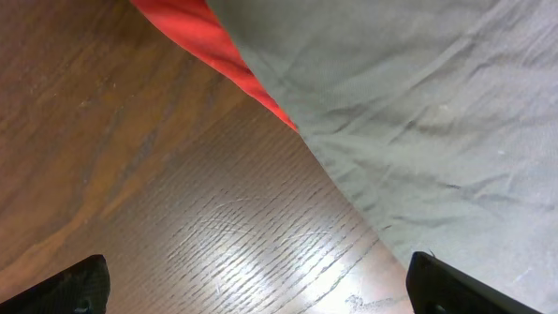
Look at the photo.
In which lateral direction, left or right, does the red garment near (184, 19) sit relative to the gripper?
That's left.
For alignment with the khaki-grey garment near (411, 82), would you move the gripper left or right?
My answer: right.
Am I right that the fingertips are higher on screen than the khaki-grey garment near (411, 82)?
No.
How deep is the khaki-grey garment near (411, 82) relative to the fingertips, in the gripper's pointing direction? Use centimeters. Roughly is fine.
13 centimeters.
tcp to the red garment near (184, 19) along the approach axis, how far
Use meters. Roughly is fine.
0.13 meters more.
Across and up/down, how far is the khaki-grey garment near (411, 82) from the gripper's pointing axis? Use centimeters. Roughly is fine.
It's 10 centimeters right and 4 centimeters up in the gripper's frame.
